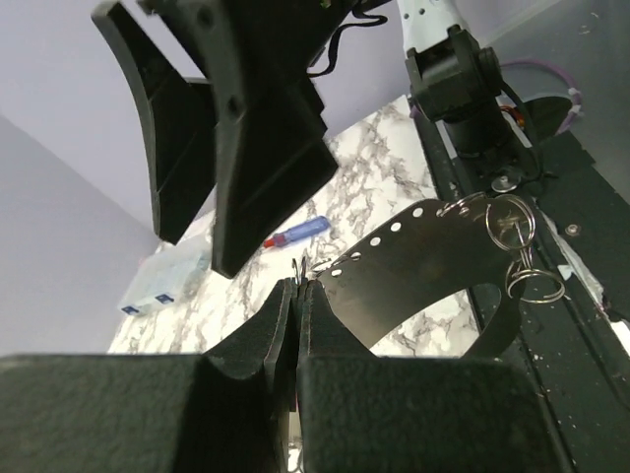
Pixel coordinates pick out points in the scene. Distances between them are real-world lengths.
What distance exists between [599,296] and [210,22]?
0.331 m

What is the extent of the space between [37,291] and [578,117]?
90.2 cm

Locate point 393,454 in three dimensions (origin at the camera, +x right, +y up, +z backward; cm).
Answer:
(0.6, -1.6, -2.9)

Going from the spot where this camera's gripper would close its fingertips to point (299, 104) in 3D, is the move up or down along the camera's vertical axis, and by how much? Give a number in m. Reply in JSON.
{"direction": "up", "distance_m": 0.079}

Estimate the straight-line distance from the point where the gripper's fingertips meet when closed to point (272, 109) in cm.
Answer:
7.8

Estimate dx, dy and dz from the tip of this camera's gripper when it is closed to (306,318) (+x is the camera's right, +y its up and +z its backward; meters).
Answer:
(0.004, -0.002, 0.047)

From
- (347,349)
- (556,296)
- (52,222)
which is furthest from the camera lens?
(52,222)

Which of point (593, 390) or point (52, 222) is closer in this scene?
point (593, 390)

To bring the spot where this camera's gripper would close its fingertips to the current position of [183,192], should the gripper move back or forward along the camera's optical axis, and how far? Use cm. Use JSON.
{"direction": "forward", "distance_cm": 7.3}

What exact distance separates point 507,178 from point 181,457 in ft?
1.505

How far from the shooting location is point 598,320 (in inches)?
11.51

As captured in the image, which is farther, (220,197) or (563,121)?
(563,121)

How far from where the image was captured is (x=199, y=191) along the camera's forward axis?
0.229 m

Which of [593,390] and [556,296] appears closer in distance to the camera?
[593,390]

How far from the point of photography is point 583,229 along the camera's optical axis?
34.2 cm

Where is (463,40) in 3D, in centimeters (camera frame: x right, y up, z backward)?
(14.3, 19.8, -37.7)

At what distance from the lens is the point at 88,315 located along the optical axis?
2.573ft

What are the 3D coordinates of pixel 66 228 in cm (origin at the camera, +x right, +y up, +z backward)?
(-53.9, 2.8, -81.7)

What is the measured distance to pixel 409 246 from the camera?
0.165m

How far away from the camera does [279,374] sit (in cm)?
7.8

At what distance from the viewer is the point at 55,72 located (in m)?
0.743

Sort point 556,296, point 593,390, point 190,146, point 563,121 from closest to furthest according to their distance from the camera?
point 190,146 → point 593,390 → point 556,296 → point 563,121

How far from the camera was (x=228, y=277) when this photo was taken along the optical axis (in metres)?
0.190

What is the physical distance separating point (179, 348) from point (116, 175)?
1.633 feet

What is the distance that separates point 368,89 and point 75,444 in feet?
2.582

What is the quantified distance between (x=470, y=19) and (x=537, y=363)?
1.977 feet

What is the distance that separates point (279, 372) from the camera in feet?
0.257
